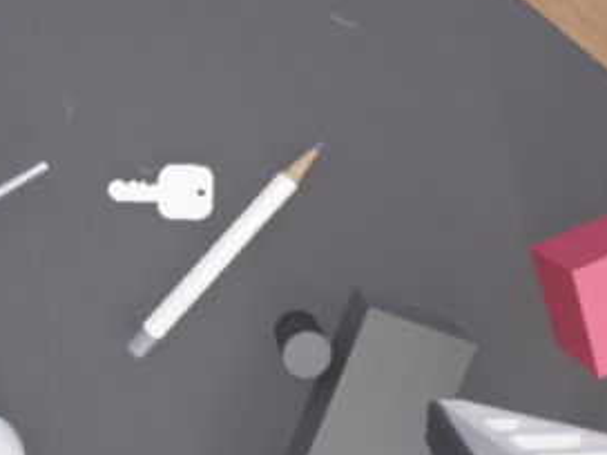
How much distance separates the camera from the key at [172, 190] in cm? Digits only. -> 36.6
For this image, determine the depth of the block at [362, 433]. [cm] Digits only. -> 36.4
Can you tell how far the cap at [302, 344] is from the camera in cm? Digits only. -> 35.5
